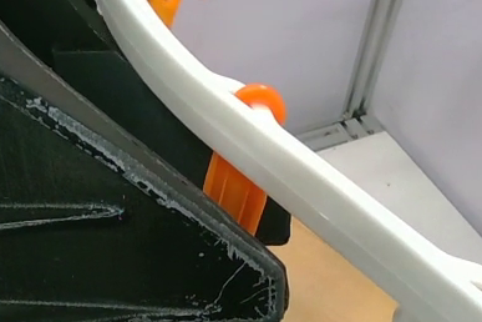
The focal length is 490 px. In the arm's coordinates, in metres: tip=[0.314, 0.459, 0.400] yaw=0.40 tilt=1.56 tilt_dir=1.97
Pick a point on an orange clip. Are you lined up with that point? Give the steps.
Orange clip: pixel (236, 189)
Spot straight below the gripper: (210, 290)
Error right in the image ≈ 0.004 m
Error up in the image ≈ -0.004 m
Image right, in the arm's axes = (cos(yaw), sin(yaw)) = (cos(0.40), sin(0.40)) = (0.921, 0.389)
Image up, in the arm's axes = (-sin(yaw), cos(yaw)) = (-0.389, 0.921)
Move = error right × image right + error up × image up = 0.004 × (0.921, 0.389) + (-0.004) × (-0.389, 0.921) = (0.005, -0.002) m
New position = tip + move = (0.314, 0.459) + (0.005, -0.002) = (0.319, 0.457) m
Length of the move = √(0.005² + (-0.002)²) = 0.005 m
Lined up (within 0.02 m)? 0.005 < 0.02, so yes
